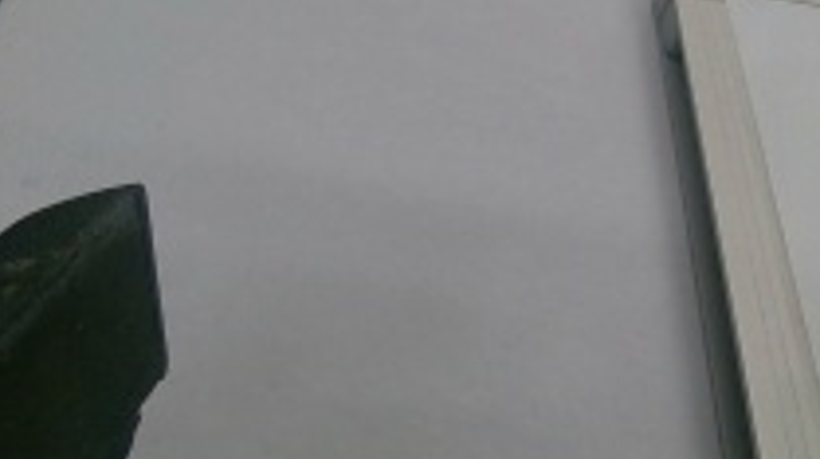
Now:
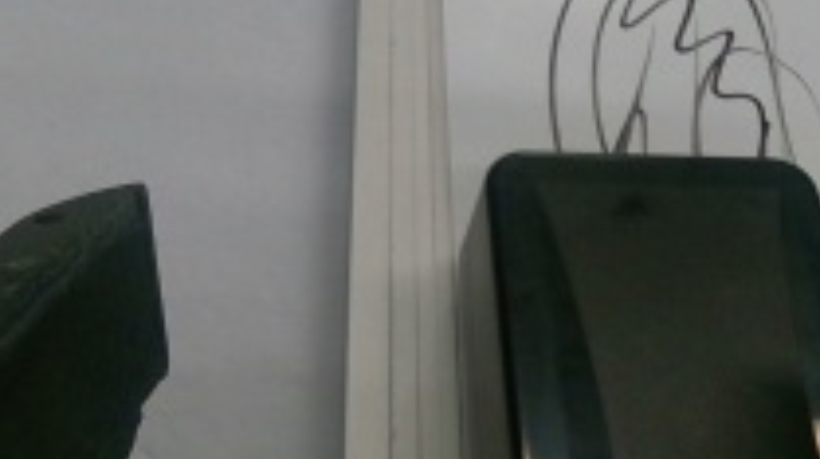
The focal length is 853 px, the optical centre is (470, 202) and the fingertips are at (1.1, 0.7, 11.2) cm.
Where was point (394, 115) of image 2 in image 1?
[767, 329]
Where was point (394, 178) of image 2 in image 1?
[780, 390]
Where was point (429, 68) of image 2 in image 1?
[785, 284]
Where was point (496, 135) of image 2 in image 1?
out of view
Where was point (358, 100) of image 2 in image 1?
[736, 312]
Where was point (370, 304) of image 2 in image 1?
out of view
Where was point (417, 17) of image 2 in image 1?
[765, 232]
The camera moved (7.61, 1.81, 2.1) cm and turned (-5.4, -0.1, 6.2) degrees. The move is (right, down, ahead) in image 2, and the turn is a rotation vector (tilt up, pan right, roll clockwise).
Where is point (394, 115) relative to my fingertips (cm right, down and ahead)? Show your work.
Match in image 1: (767, 329)
Lens distortion: small
Without the rotation = (767, 329) rotated by (5.4, 0.1, -6.2) degrees = (774, 215)
Disparity in x = 774 - 394 = 380 px
Pixels from centre = 774 - 470 = 304 px
Depth = (focal length * move right - pixels from centre * move ahead) / disparity = (853 * 7.61 - 304 * 2.1) / 380 = (6491.33 - 638.4) / 380 = 5852.93 / 380 = 15.4 cm
Right of the camera = (x - centre x) * depth / focal length = (394 - 470) * 15.4 / 853 = -1.4 cm
Down from the camera = (y - centre y) * depth / focal length = (115 - 202) * 15.4 / 853 = -1.6 cm
From the fingertips = (right, down, depth) - fingertips = (-1.4, -1.6, 15.4) - (1.1, 0.7, 11.2) = (-2.5, -2.3, 4.2) cm
Is that point where the fingertips would close? no
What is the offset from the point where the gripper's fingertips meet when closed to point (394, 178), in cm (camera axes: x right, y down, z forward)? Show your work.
Match in image 1: (780, 390)
Lens distortion: small
Without the rotation = (780, 390) rotated by (5.4, 0.1, -6.2) degrees = (791, 273)
Disparity in x = 791 - 394 = 397 px
Pixels from centre = 791 - 470 = 321 px
Depth = (focal length * move right - pixels from centre * move ahead) / disparity = (853 * 7.61 - 321 * 2.1) / 397 = (6491.33 - 674.1) / 397 = 5817.23 / 397 = 14.7 cm
Right of the camera = (x - centre x) * depth / focal length = (394 - 470) * 14.7 / 853 = -1.3 cm
Down from the camera = (y - centre y) * depth / focal length = (178 - 202) * 14.7 / 853 = -0.4 cm
From the fingertips = (right, down, depth) - fingertips = (-1.3, -0.4, 14.7) - (1.1, 0.7, 11.2) = (-2.4, -1.1, 3.5) cm
Is that point where the fingertips would close? no
